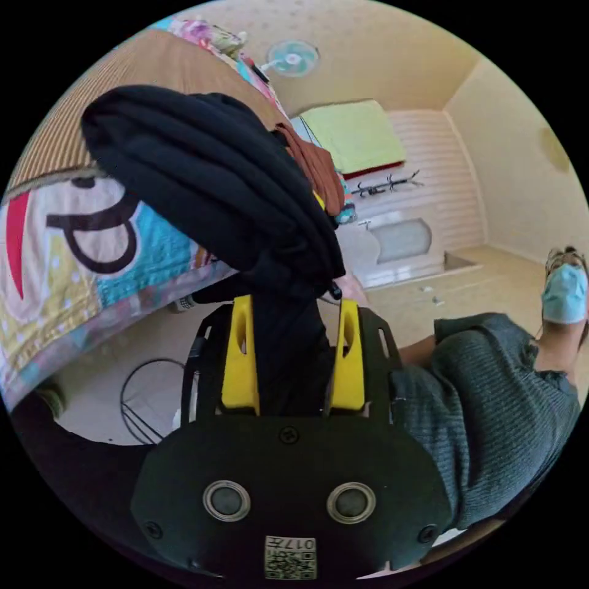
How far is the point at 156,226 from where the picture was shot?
107 millimetres

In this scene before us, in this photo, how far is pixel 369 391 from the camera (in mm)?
64

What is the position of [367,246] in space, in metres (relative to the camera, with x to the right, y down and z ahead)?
(0.788, -0.611, 1.811)

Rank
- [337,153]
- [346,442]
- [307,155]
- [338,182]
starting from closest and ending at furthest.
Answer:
[346,442]
[307,155]
[338,182]
[337,153]

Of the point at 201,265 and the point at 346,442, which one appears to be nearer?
the point at 346,442

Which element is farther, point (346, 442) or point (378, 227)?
point (378, 227)

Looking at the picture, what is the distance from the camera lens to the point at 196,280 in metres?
0.187

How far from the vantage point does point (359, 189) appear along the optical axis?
4.956 feet

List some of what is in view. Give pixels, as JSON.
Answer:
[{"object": "grey sweater", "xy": [490, 392]}, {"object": "woven mat", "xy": [123, 67]}, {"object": "black pants", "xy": [208, 178]}, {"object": "patchwork quilt", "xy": [73, 246]}, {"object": "cable", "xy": [123, 402]}]

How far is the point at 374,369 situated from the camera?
72 mm

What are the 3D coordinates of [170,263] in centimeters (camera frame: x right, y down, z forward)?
(-11.8, -3.5, 13.4)

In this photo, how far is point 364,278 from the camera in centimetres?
199.1

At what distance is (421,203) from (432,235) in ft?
1.387

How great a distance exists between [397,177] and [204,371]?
7.211 ft

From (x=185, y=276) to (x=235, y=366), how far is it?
0.142 metres

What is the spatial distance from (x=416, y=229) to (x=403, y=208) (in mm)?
295

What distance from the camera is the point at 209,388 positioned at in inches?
2.50

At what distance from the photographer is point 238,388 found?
6.5cm
